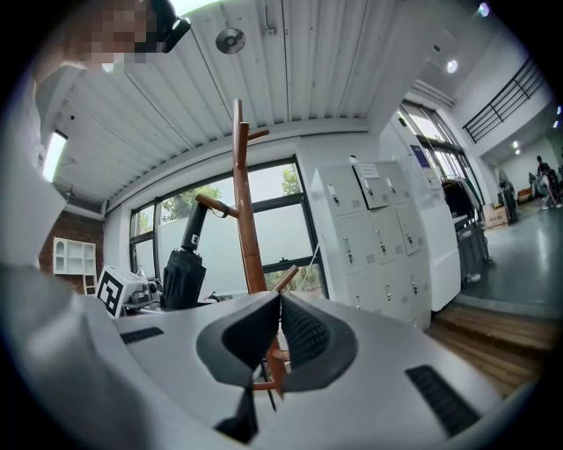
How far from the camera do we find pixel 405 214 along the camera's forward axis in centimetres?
94.8

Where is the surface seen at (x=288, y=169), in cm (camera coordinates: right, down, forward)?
(8.2, -84.5, 195.0)

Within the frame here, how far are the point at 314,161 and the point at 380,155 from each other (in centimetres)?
111.1

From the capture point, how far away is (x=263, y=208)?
178.2 centimetres

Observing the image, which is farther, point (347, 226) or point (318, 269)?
point (318, 269)

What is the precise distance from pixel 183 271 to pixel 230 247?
169.3 cm

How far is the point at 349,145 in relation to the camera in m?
1.675

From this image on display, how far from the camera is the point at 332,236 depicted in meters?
1.011

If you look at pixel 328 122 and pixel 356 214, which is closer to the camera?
pixel 356 214

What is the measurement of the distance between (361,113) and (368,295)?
8.175ft

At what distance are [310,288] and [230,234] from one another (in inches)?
52.48

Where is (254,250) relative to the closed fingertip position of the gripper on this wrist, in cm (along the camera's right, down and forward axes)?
(-4.6, -0.2, 13.7)

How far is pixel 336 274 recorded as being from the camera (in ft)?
3.548

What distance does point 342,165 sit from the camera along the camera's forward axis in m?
1.050

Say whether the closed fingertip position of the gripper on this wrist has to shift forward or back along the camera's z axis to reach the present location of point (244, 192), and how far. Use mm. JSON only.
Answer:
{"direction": "forward", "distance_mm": 156}

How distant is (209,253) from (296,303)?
2018mm

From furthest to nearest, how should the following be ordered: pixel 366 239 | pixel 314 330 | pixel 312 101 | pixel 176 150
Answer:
pixel 176 150
pixel 312 101
pixel 366 239
pixel 314 330

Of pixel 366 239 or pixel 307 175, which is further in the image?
pixel 307 175

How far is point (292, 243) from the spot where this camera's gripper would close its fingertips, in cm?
160.7

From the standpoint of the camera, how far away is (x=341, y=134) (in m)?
1.710

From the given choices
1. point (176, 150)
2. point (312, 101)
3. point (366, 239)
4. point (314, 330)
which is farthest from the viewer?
point (176, 150)

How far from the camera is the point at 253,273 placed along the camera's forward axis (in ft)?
0.761

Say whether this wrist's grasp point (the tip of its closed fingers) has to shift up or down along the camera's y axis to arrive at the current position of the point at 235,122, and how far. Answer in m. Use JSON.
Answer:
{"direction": "up", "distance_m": 0.354}

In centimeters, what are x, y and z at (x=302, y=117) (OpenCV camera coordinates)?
(27.9, -153.8, 159.8)

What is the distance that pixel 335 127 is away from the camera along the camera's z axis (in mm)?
1619

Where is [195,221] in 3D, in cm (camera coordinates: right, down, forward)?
(-17.1, -0.6, 23.4)

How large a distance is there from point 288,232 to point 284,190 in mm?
624
